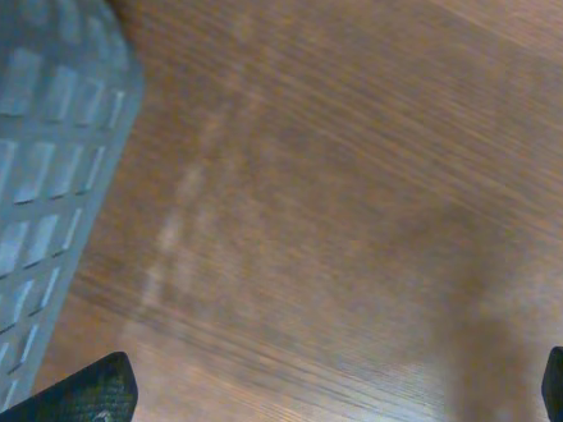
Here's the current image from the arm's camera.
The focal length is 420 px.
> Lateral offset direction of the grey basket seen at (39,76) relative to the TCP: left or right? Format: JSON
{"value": "left"}
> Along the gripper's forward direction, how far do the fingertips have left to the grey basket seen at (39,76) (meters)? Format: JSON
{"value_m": 0.090}
